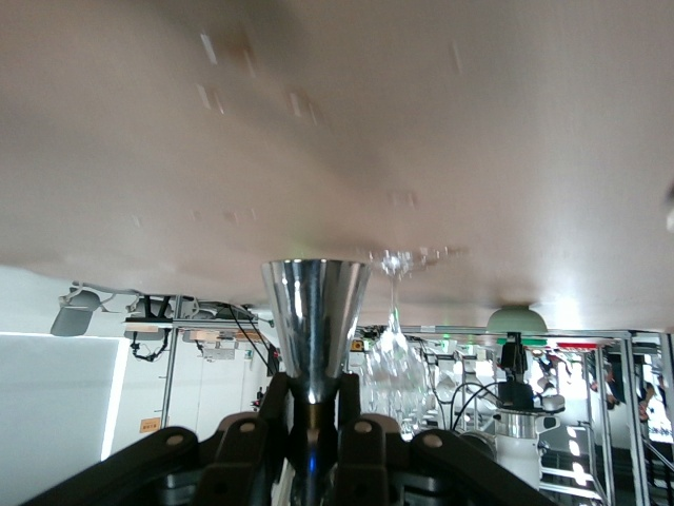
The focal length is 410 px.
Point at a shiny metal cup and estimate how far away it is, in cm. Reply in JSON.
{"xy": [314, 294], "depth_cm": 14.1}
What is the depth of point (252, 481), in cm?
8.9
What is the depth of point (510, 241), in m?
0.391
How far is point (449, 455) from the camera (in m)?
0.103
